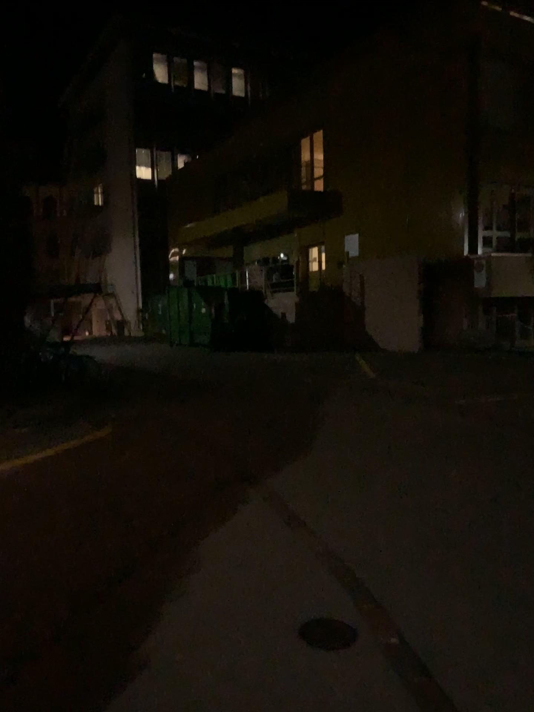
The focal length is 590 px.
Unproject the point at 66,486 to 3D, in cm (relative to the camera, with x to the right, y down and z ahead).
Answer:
(-165, 115, 491)

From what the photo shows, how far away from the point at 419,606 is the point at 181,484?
250 centimetres

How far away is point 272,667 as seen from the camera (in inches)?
96.7

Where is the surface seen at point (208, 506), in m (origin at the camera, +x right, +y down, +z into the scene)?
(-0.42, 1.17, 4.41)

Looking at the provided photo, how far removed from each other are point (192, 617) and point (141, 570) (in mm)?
616

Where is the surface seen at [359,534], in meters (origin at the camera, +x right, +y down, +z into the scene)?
(0.61, 1.21, 3.88)

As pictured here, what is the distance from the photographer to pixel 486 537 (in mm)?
3822

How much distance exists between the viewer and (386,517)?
4.17 m

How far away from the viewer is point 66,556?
350 cm

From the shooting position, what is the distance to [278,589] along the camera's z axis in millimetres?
3119

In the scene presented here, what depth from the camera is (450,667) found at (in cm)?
245

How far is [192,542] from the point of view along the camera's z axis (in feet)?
12.2

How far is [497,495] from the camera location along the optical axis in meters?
4.59

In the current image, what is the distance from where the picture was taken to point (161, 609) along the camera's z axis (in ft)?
9.52
